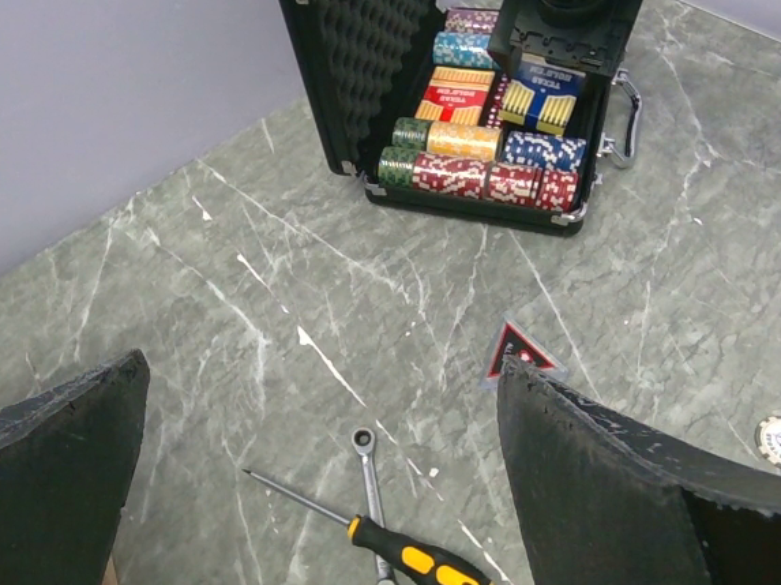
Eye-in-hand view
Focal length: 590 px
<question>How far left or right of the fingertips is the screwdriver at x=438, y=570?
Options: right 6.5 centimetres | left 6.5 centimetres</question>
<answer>right 6.5 centimetres</answer>
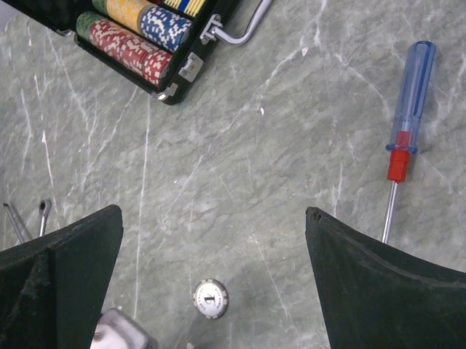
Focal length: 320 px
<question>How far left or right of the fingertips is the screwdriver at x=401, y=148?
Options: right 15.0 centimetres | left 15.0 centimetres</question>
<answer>right 15.0 centimetres</answer>
